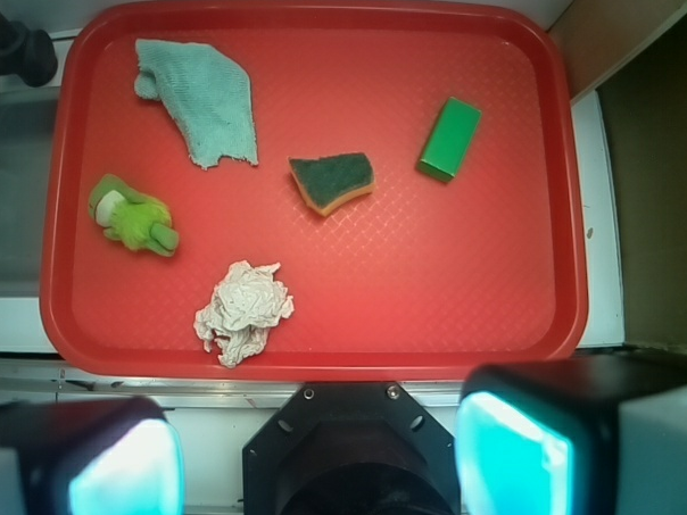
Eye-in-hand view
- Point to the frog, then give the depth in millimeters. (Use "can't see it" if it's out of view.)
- (135, 222), 245mm
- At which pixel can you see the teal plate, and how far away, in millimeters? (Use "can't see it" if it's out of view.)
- can't see it
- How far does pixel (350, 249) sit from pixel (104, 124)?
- Around 219mm, point to point.
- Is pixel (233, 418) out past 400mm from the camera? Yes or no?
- no
